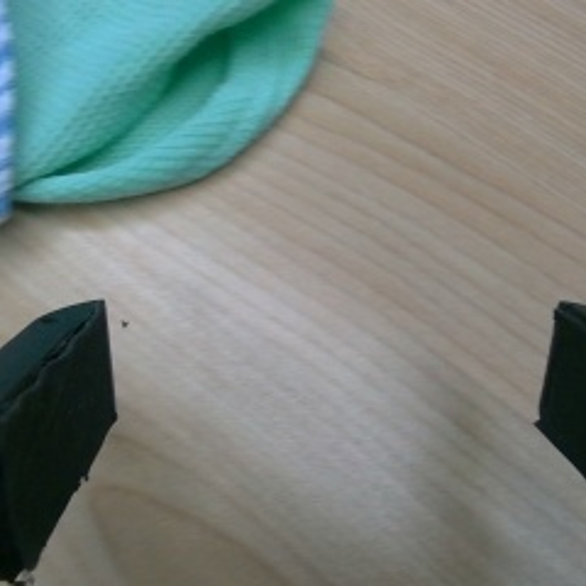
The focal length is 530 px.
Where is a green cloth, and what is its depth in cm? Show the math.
Pixel: (159, 79)
Edges: (18, 101), (289, 101)
Span in the image = 289 - 18 = 271 px
True span ≈ 7.2 cm
Depth = focal length · true span / span in the image = 530 · 7.2 / 271 = 14.1 cm
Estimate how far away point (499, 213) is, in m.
0.142
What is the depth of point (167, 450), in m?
0.115
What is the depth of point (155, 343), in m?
0.124
